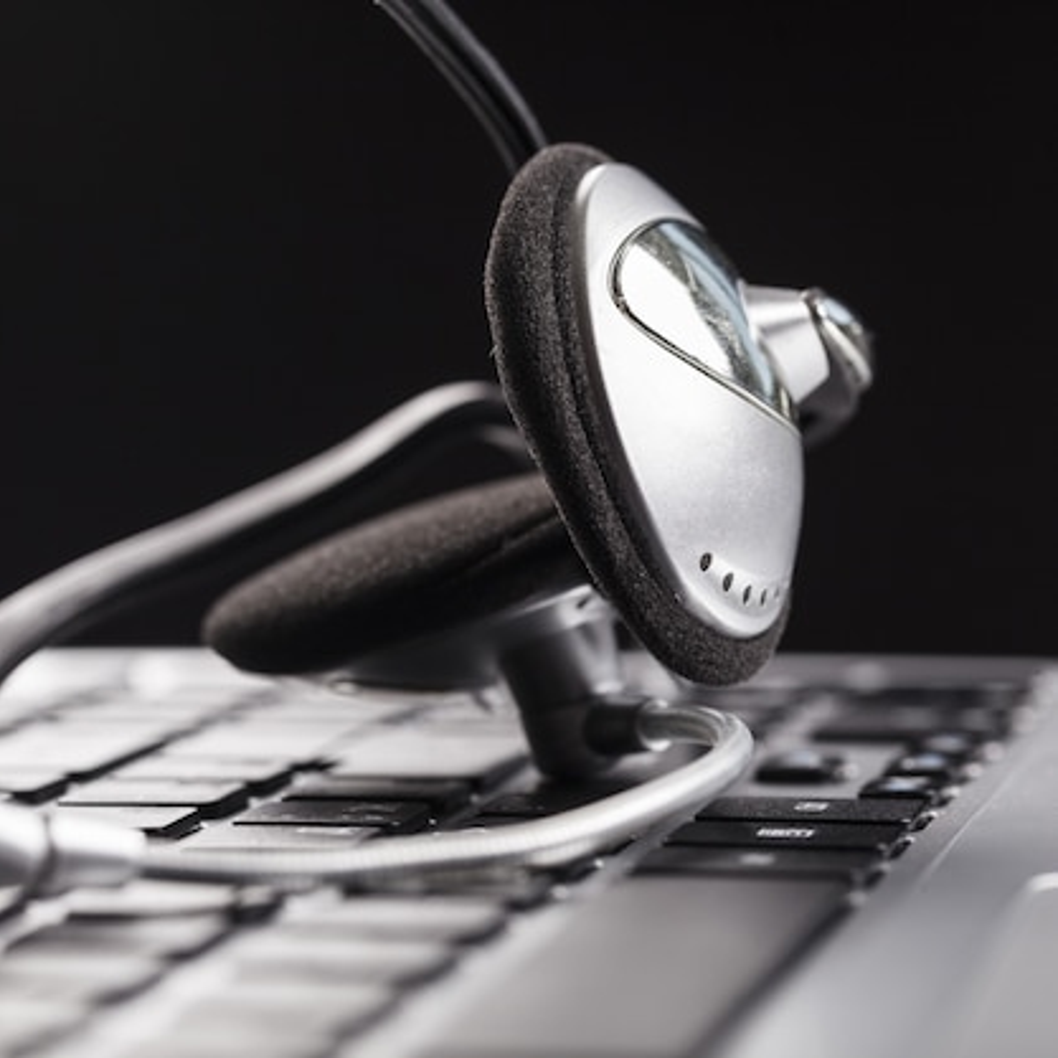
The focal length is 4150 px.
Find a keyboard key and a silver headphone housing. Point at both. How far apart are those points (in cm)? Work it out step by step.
Keyboard key: at (764, 861), depth ≈ 40.6 cm
Silver headphone housing: at (691, 402), depth ≈ 42.4 cm
Difference in the image plane ≈ 4.6 cm
Depth difference = 42.4 − 40.6 = 1.8 cm
Distance = √(difference in the image plane² + depth difference²) = √(4.6² + 1.8²) = 4.9 cm
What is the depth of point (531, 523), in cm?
44.0
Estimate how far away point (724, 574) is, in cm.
42.9
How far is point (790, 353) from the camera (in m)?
0.46
